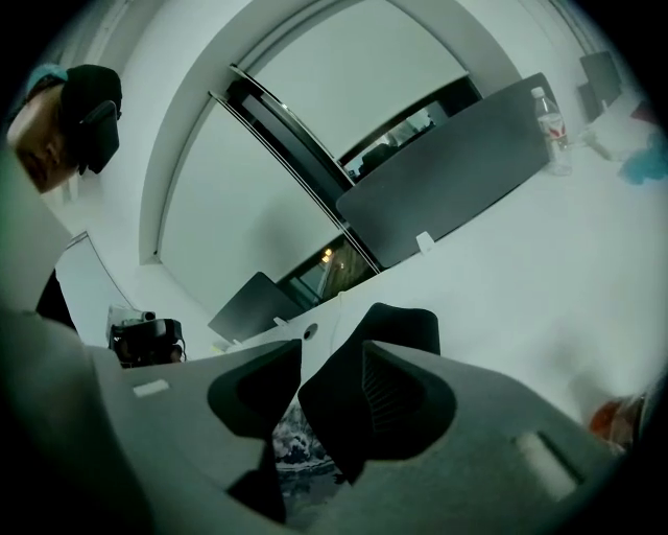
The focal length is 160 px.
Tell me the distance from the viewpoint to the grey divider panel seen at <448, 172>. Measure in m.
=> 0.32 m
